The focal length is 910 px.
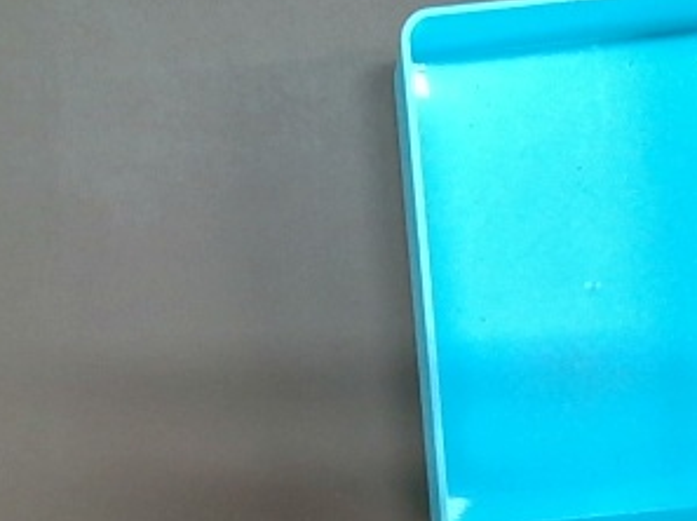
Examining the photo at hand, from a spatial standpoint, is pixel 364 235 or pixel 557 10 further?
pixel 364 235

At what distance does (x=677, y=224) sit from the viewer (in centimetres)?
58.5

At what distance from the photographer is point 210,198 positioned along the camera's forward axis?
1.844 feet

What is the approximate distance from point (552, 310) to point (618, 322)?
0.042 metres

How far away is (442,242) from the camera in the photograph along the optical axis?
57.4cm

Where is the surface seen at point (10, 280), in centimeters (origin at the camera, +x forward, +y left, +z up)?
(55.4, 21.3, -1.2)

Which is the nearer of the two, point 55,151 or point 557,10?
point 557,10

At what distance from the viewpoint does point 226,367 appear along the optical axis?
0.569 meters

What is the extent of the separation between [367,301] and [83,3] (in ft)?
0.823

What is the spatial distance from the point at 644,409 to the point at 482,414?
102 millimetres

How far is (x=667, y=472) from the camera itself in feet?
1.950

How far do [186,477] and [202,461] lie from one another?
0.61 inches

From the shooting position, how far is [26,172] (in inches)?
21.72

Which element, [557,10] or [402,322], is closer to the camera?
[557,10]

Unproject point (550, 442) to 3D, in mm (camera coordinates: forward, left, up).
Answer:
(587, -127, -117)

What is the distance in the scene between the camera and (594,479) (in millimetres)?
591

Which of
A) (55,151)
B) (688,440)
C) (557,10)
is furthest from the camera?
(688,440)

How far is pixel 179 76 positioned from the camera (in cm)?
55.7

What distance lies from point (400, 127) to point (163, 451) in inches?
9.87

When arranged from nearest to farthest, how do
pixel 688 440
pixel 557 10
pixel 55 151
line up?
pixel 557 10, pixel 55 151, pixel 688 440

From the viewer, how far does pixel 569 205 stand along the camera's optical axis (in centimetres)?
57.9

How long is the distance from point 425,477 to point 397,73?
0.253m

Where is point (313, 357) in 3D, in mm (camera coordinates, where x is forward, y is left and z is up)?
(573, 23, -62)
